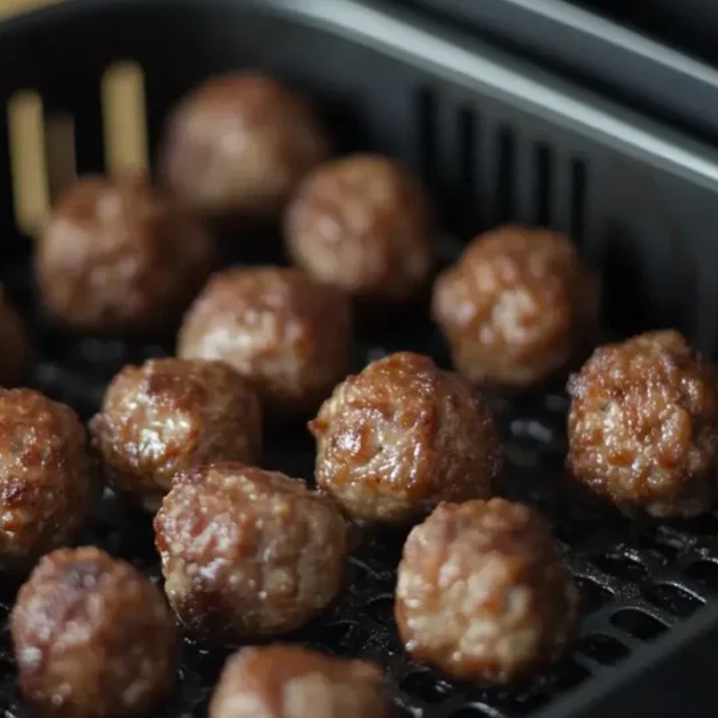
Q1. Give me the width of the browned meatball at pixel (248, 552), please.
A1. ~34 millimeters

